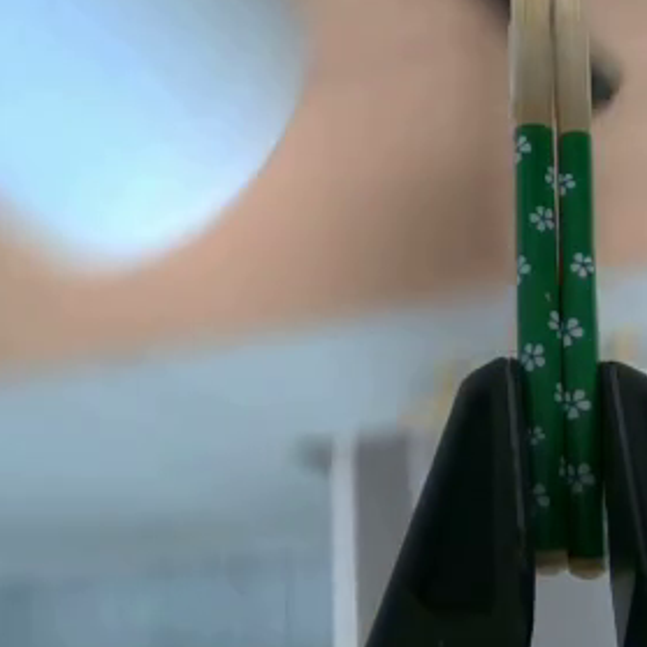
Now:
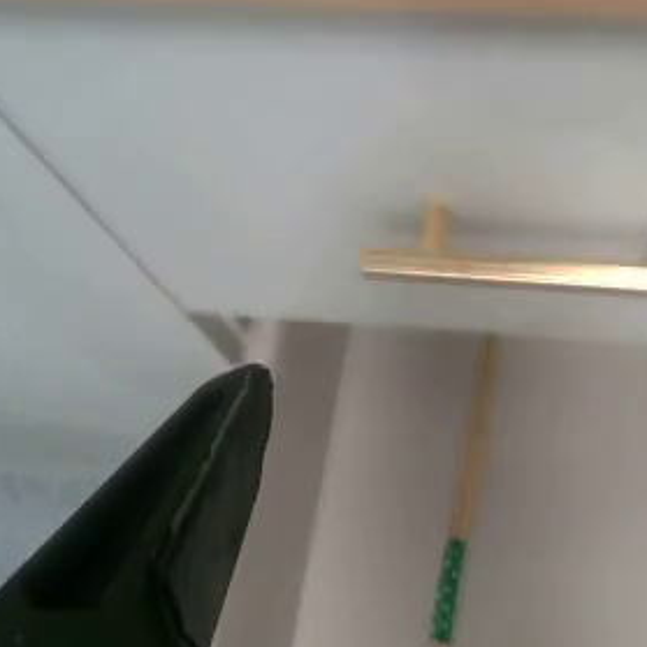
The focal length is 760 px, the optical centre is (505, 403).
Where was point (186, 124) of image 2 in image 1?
[275, 369]
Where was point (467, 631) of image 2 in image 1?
[556, 628]
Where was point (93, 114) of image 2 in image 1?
[216, 377]
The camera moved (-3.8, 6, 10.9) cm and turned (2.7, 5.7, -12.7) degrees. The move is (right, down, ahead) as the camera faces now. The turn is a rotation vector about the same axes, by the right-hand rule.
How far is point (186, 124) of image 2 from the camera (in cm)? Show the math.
Same point in image 1: (275, 369)
Lens distortion: small
Without the rotation = (275, 369) rotated by (-2.7, -5.7, 12.7) degrees = (201, 344)
Disparity in y = 344 - 124 = 220 px
Pixels from centre = 344 - 403 = -59 px
Depth = (focal length * move down - pixels from centre * move ahead) / disparity = (760 * 6 - (-59) * 10.9) / 220 = (4560 - (-643.1)) / 220 = 5203.1 / 220 = 23.7 cm
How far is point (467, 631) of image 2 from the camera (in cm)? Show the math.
Same point in image 1: (556, 628)
Lens distortion: small
Without the rotation = (556, 628) rotated by (-2.7, -5.7, 12.7) degrees = (426, 665)
Disparity in x = 426 - 467 = -41 px
Pixels from centre = 426 - 505 = -79 px
Depth = (focal length * move right - pixels from centre * move ahead) / disparity = (760 * (-3.8) - (-79) * 10.9) / (-41) = (-2888 - (-861.1)) / (-41) = -2026.9 / (-41) = 49.4 cm
